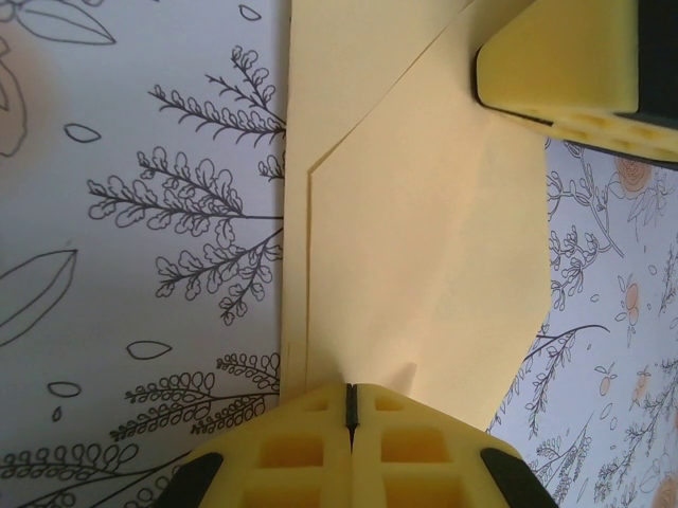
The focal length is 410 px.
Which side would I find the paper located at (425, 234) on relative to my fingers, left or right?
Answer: Right
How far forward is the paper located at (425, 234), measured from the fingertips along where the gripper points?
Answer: 2.8 centimetres
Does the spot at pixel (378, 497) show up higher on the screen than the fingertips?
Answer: No
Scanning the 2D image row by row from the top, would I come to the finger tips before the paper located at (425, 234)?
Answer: No
